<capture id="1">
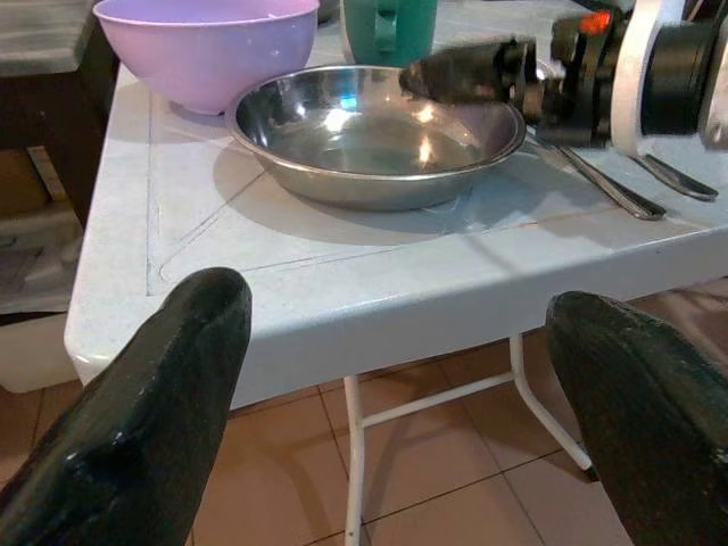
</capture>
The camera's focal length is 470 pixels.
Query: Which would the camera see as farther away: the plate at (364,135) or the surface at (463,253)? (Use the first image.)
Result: plate at (364,135)
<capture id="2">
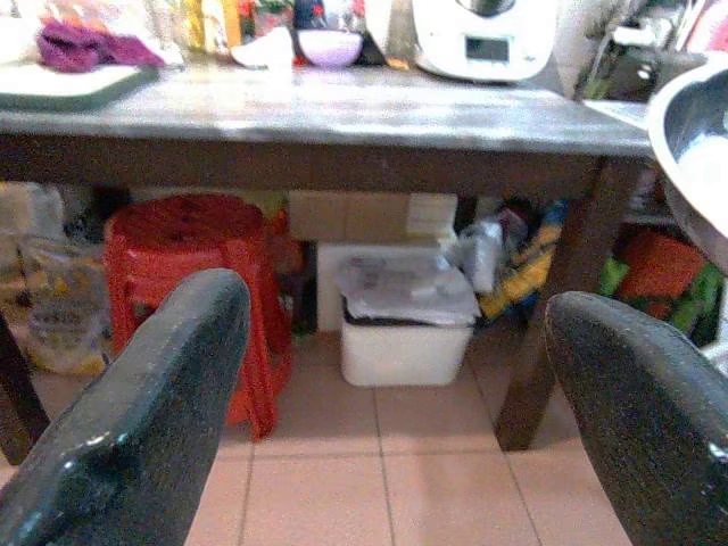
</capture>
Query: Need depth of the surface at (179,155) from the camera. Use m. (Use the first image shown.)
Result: 0.273
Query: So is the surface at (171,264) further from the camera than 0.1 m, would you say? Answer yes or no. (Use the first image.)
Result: yes
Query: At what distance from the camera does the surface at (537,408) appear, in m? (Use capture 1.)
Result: 0.868
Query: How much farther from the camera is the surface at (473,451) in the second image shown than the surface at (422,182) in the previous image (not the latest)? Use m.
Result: 0.811
